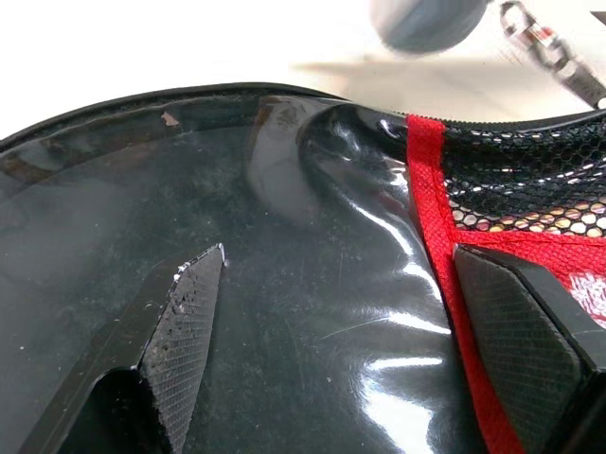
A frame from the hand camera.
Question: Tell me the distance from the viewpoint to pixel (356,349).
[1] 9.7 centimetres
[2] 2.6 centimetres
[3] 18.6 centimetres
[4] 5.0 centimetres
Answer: 1

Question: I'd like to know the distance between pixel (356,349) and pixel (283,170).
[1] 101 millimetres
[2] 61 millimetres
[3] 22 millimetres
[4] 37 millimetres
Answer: 2

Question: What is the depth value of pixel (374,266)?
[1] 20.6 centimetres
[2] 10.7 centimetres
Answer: 2

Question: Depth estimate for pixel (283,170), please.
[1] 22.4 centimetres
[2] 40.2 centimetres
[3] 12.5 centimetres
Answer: 3

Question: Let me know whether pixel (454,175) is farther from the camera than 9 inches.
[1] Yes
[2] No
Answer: 2

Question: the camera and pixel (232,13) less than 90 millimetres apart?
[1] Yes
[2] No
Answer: 2

